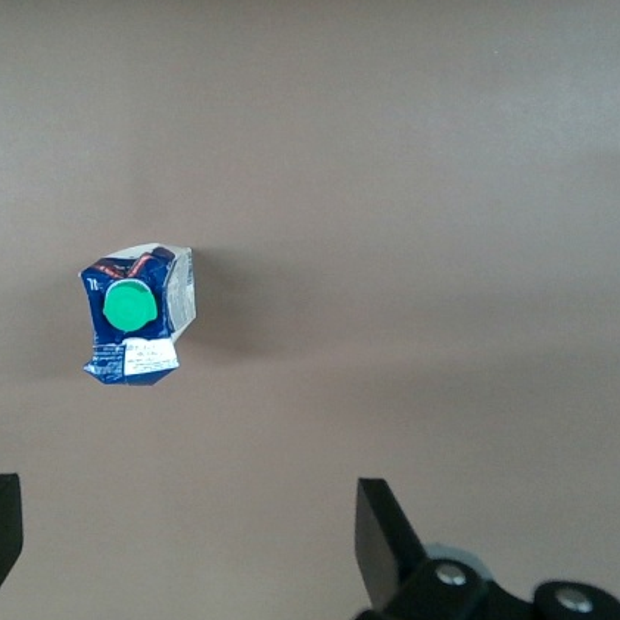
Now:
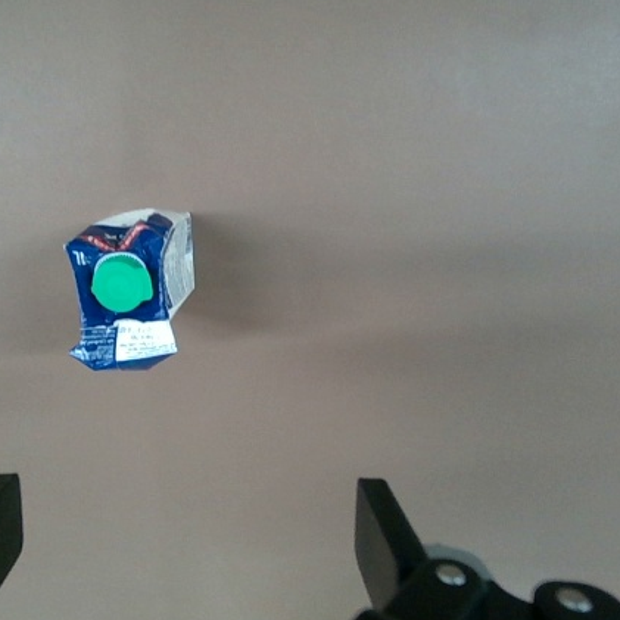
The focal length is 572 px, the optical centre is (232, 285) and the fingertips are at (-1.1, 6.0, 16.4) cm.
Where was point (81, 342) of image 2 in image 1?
[94, 358]
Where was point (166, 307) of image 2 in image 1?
[169, 329]
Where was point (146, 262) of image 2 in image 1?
[151, 287]
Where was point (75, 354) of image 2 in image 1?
[88, 369]
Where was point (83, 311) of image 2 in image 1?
[95, 330]
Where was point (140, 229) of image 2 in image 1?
[146, 259]
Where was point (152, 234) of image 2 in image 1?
[156, 263]
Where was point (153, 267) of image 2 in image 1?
[158, 291]
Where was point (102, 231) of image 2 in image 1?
[112, 263]
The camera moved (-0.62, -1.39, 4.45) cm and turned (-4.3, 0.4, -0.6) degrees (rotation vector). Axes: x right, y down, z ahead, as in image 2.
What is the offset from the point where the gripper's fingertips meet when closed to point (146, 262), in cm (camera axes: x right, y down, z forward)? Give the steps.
Same point in image 1: (151, 287)
Lens distortion: small
Corrected for the turn = (151, 287) rotated by (4.3, -0.4, 0.6) degrees = (147, 243)
Shift in y = 243 - 262 = -19 px
Pixels from centre = 243 - 285 = -42 px
Depth = (focal length * move down - pixels from centre * move ahead) / shift = (572 * (-1.39) - (-42) * 4.45) / (-19) = (-795.08 - (-186.9)) / (-19) = -608.18 / (-19) = 32.0 cm
Right of the camera = (x - centre x) * depth / focal length = (146 - 232) * 32.0 / 572 = -4.8 cm
Down from the camera = (y - centre y) * depth / focal length = (262 - 285) * 32.0 / 572 = -1.3 cm
From the fingertips = (right, down, depth) - fingertips = (-4.8, -1.3, 32.0) - (-1.1, 6.0, 16.4) = (-3.7, -7.3, 15.6) cm
Is that point where the fingertips would close? no
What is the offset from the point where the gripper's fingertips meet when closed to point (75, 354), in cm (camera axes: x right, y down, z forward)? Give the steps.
Same point in image 1: (88, 369)
Lens distortion: small
Corrected for the turn = (88, 369) rotated by (4.3, -0.4, 0.6) degrees = (84, 324)
Shift in y = 324 - 354 = -30 px
Pixels from centre = 324 - 285 = 39 px
Depth = (focal length * move down - pixels from centre * move ahead) / shift = (572 * (-1.39) - 39 * 4.45) / (-30) = (-795.08 - 173.55) / (-30) = -968.63 / (-30) = 32.3 cm
Right of the camera = (x - centre x) * depth / focal length = (75 - 232) * 32.3 / 572 = -8.9 cm
Down from the camera = (y - centre y) * depth / focal length = (354 - 285) * 32.3 / 572 = 3.9 cm
From the fingertips = (right, down, depth) - fingertips = (-8.9, 3.9, 32.3) - (-1.1, 6.0, 16.4) = (-7.8, -2.1, 15.9) cm
Is that point where the fingertips would close? no
